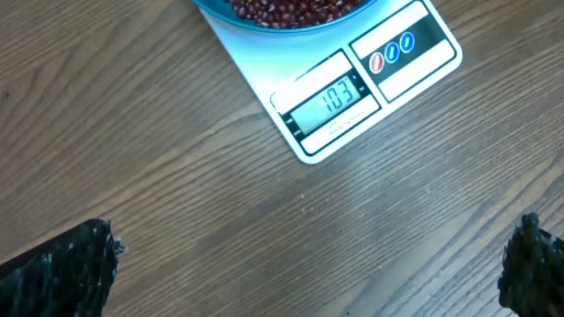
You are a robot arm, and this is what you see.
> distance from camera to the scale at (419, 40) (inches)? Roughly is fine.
13
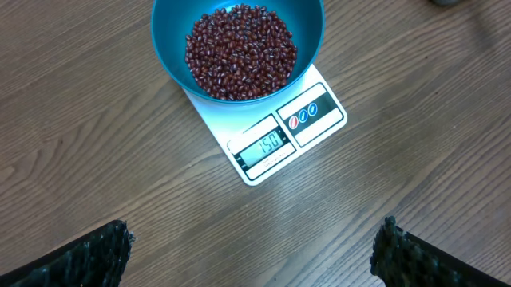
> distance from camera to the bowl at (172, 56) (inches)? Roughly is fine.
11
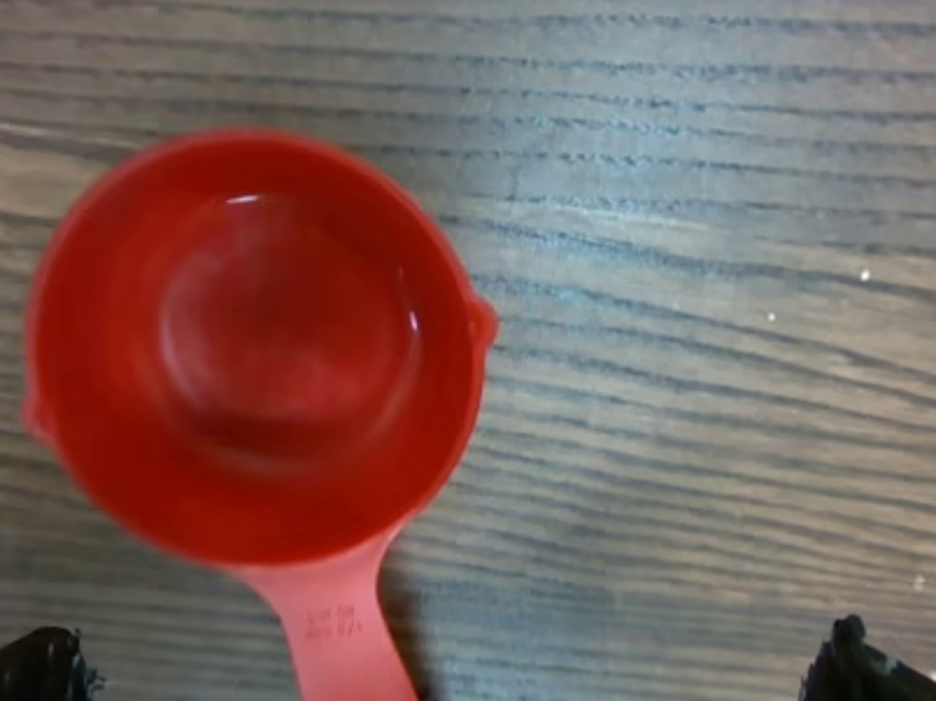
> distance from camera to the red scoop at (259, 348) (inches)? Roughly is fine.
5
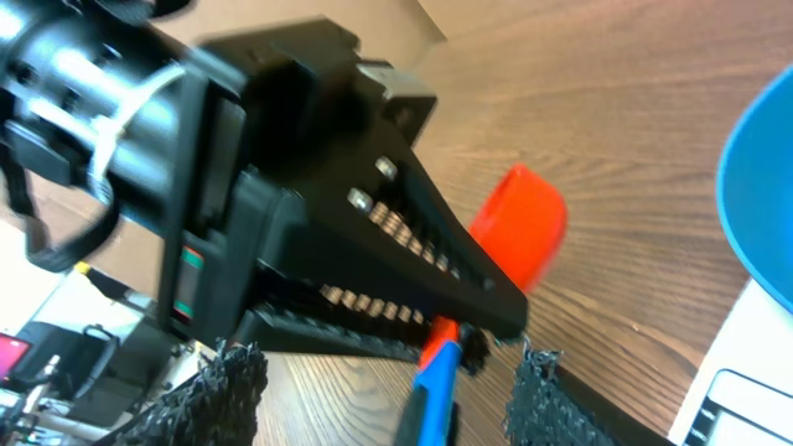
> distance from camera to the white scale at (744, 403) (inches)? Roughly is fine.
7
